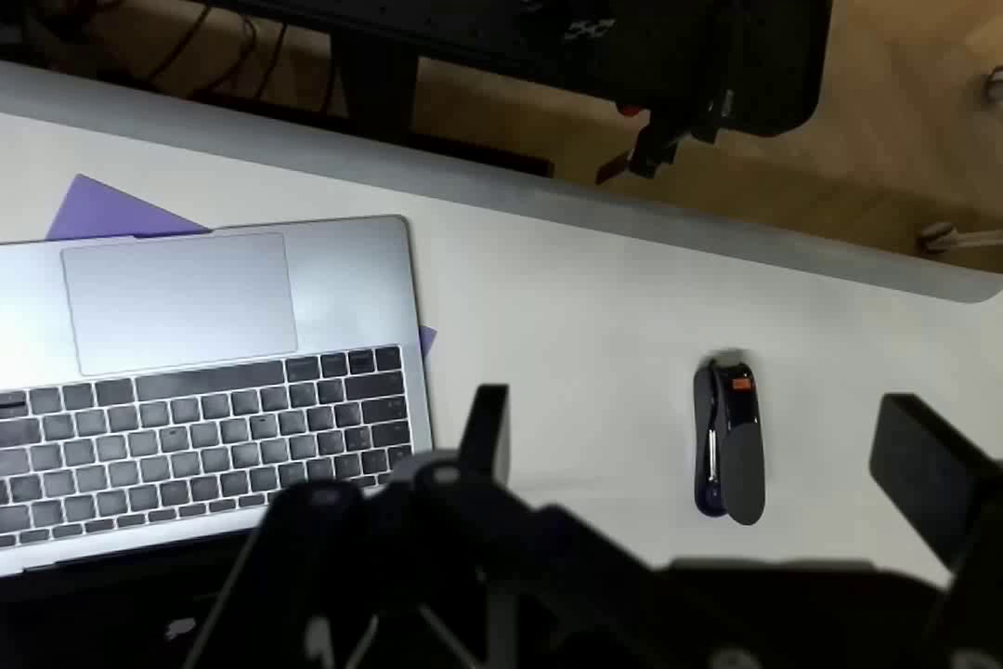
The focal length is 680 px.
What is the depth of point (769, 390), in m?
0.594
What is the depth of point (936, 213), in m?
1.551
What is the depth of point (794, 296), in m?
0.595
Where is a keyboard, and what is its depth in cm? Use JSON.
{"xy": [112, 453], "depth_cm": 45.6}
